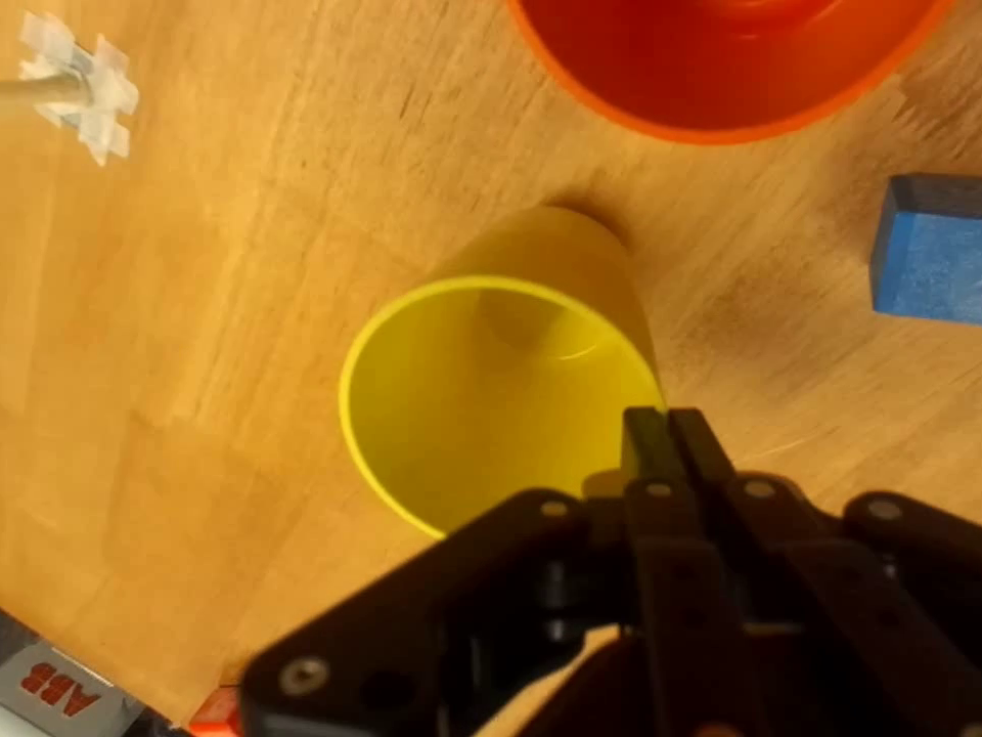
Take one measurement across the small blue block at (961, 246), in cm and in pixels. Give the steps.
Actual size ≈ 3.8 cm
Edge pixels: (953, 323), (969, 177)
Apparent size = √((969 − 953)² + (323 − 177)²) = 147 px
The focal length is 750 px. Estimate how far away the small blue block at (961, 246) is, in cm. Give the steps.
Depth = focal length × actual size / apparent size = 750 × 3.8 / 147 = 19.4 cm
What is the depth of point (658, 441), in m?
0.150
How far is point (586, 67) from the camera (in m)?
0.141
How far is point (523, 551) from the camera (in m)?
0.110
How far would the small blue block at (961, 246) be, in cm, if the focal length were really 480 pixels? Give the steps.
Depth = focal length × actual size / apparent size = 480 × 3.8 / 147 = 12.4 cm
